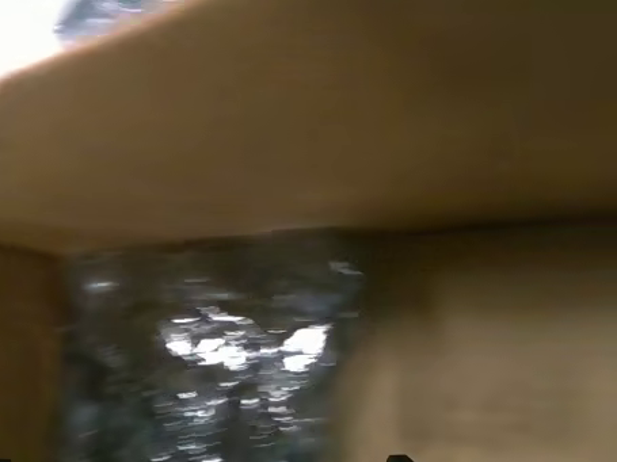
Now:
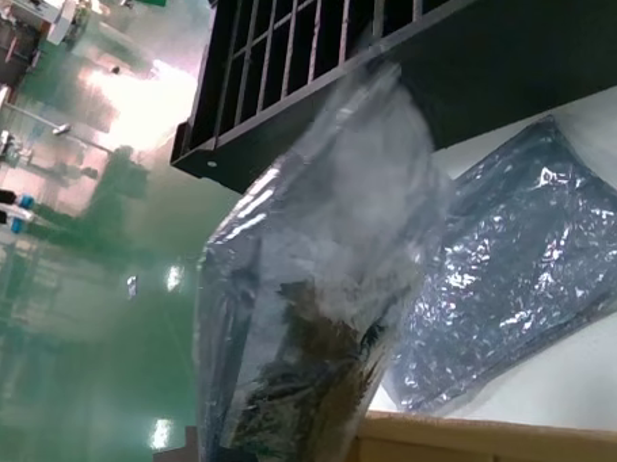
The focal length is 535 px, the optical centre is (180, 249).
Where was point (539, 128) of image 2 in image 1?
out of view
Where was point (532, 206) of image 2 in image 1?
out of view
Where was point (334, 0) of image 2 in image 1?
out of view
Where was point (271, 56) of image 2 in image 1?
out of view
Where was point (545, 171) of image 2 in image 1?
out of view
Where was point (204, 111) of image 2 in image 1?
out of view
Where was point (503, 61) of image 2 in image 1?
out of view
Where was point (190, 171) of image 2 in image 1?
out of view
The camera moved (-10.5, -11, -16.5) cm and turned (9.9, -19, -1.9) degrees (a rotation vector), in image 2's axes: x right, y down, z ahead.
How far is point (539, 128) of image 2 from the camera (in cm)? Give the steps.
In image 1: out of view, so can't triangulate
Depth ≈ 43.1 cm
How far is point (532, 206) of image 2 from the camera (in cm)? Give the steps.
In image 1: out of view, so can't triangulate
Depth ≈ 41.4 cm
